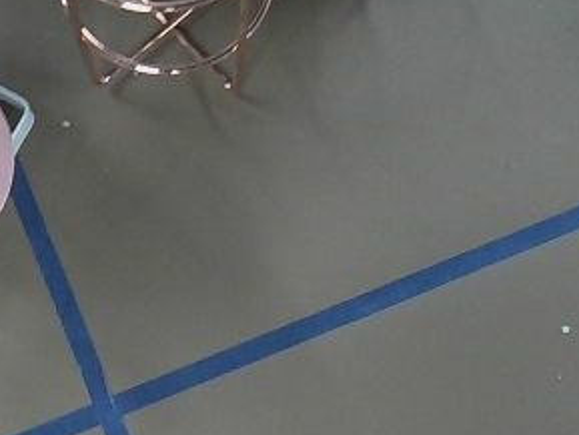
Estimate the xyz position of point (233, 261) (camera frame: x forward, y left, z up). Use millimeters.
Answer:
(405, 24, -19)

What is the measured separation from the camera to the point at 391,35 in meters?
0.43

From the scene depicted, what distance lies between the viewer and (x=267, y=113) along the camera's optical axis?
0.42 meters

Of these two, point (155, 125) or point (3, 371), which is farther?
point (155, 125)

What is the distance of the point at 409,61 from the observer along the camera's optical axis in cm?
43.2

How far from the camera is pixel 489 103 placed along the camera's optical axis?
431mm

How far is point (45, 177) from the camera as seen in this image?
1.325ft

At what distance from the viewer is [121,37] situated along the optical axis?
16.48 inches

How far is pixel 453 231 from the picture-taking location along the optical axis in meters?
0.42

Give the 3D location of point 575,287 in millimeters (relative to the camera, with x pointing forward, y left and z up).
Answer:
(419, -123, -31)

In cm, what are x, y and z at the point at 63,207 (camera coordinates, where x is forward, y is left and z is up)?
(40.2, 9.9, 0.5)

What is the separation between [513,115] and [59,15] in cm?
20.9

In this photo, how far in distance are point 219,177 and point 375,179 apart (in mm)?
69

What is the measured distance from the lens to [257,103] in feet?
1.38

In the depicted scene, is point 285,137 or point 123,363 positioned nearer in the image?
point 123,363

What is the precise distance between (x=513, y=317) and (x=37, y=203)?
21.3 centimetres

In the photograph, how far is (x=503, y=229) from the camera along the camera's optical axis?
0.42m

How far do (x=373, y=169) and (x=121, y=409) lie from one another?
153 mm

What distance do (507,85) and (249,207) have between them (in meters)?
0.13

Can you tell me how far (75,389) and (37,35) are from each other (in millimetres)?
161
